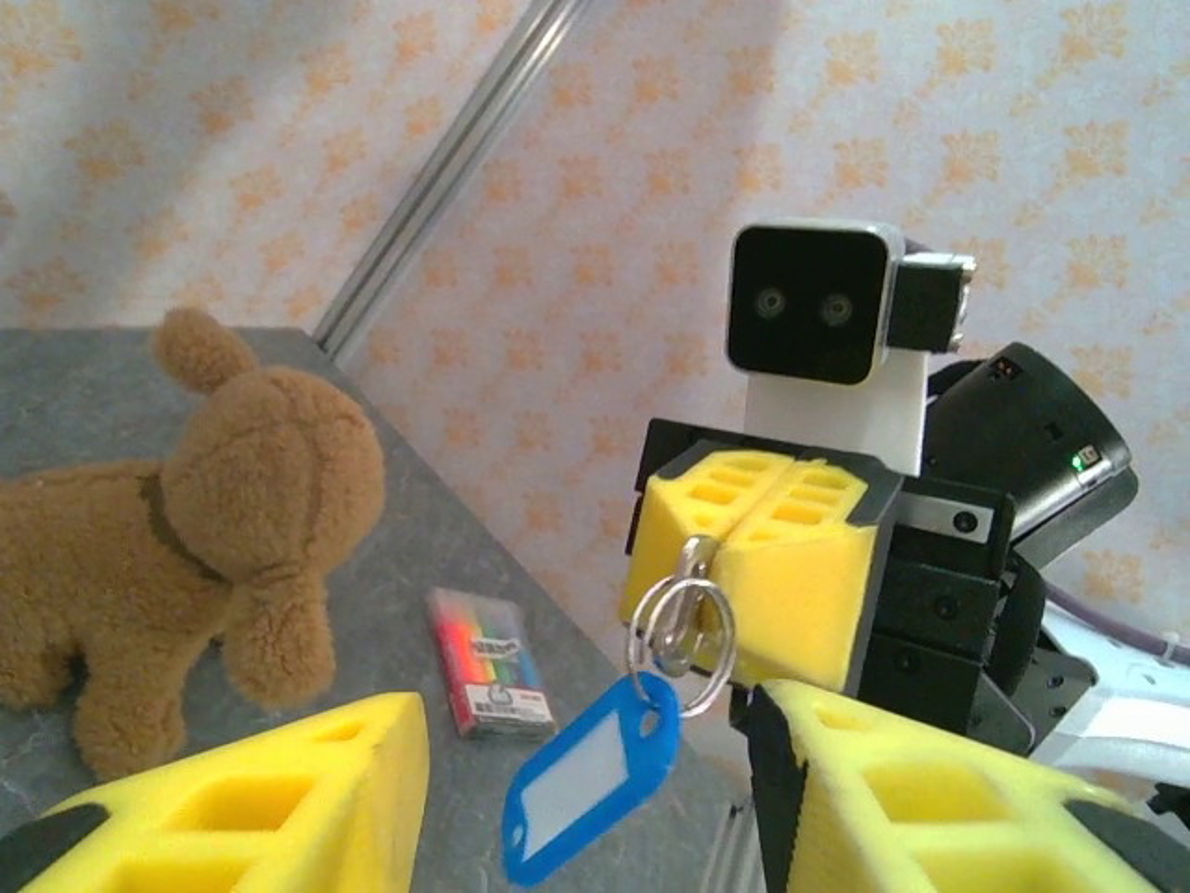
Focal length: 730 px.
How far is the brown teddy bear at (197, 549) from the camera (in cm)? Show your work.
Real size ≈ 22.9 cm
Edges: (42, 706), (349, 398)
Size in pixels = √((349 - 42)² + (706 - 398)²) = 435 px
Depth = focal length · real size / size in pixels = 730 · 22.9 / 435 = 38.4 cm
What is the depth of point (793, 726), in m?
0.076
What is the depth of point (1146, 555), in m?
0.652
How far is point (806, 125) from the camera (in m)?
0.700
